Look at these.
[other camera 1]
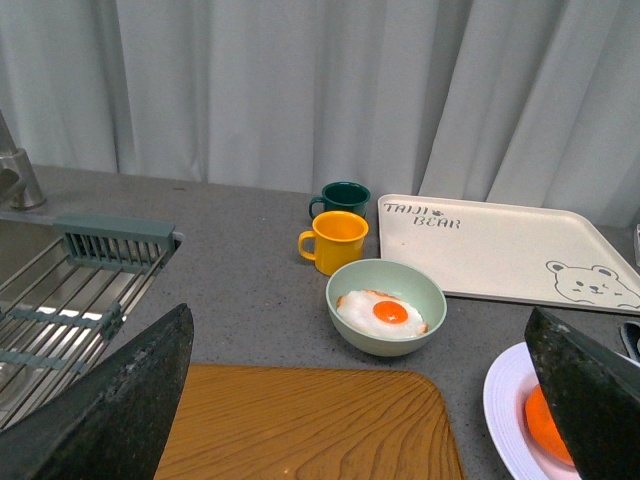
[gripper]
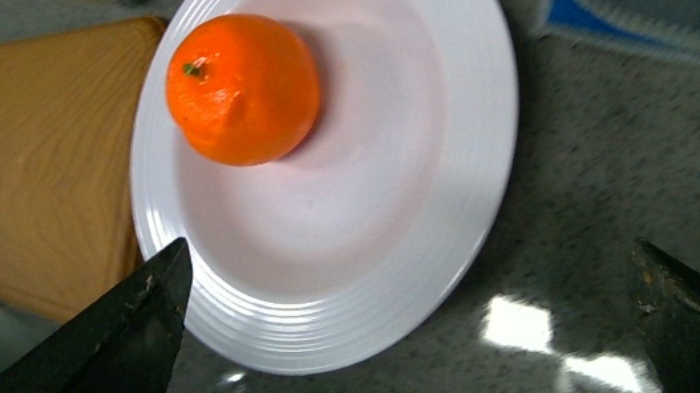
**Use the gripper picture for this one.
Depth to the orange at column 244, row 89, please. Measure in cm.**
About 23.0 centimetres.

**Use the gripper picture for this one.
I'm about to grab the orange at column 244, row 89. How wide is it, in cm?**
About 7.3 centimetres.

